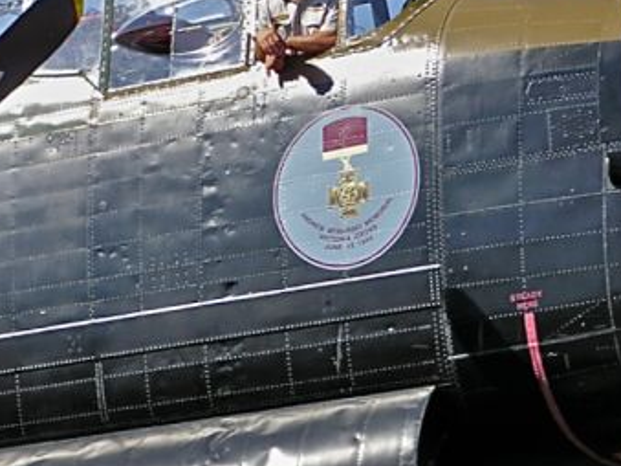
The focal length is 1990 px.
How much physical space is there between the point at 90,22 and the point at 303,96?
2.02 metres

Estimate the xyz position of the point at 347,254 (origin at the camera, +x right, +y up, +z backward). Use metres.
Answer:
(0.25, -0.14, -13.36)

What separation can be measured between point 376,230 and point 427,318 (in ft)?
2.30

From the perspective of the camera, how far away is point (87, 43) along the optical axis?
14865 mm

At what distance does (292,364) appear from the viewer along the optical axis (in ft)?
44.0

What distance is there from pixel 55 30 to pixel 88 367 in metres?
2.36

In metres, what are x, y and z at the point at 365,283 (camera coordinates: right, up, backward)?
(0.37, -0.34, -13.27)

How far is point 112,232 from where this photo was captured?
14142mm

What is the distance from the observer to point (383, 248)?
1326cm

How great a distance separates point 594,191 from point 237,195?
8.36ft

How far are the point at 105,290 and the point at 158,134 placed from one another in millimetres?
1180

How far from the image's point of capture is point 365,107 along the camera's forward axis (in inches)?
535

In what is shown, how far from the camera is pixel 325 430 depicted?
515 inches

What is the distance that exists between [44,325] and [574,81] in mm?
4146

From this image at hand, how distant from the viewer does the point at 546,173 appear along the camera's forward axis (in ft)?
42.5

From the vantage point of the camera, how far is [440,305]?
13.1 metres

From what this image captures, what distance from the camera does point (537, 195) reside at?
12942 millimetres

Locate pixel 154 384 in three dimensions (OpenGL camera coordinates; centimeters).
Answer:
(-108, -105, -1378)
